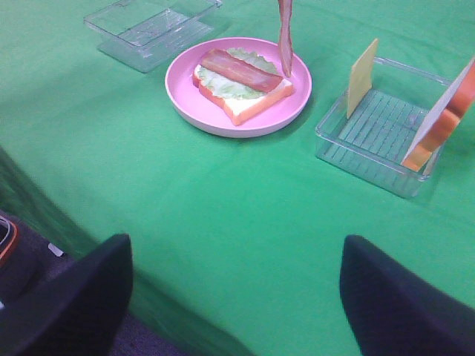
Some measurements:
(1) left shift needed to align gripper with the plate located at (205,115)?
Solution: Yes.
(2) Are the gripper fingertips closer than 700 mm to the sandwich?
Solution: Yes.
(3) After going 600 mm forward, am I still short of the plate?
Solution: No.
